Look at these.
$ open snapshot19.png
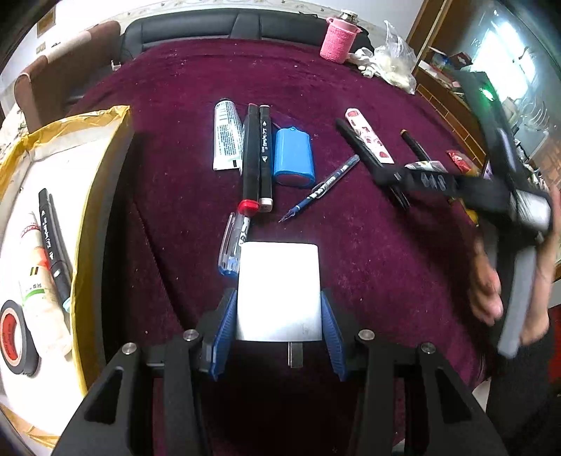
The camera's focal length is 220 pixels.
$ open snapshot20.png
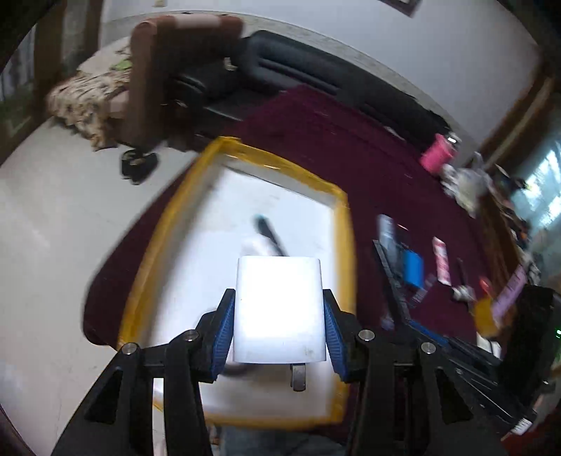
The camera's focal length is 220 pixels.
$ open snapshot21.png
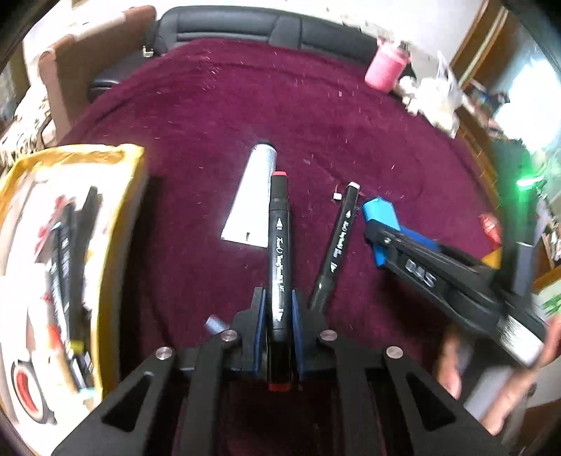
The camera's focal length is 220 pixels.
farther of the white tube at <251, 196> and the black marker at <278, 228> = the white tube
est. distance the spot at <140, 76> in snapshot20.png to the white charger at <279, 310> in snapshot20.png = 1.326 m
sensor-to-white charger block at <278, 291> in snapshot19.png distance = 0.105 m
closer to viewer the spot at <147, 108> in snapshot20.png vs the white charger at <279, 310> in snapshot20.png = the white charger at <279, 310> in snapshot20.png
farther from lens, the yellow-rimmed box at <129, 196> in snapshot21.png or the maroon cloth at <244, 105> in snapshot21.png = the maroon cloth
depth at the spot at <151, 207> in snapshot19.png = 0.147 m
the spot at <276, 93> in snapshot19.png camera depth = 0.269 m
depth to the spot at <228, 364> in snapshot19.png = 0.109 m
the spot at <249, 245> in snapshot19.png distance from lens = 0.118 m
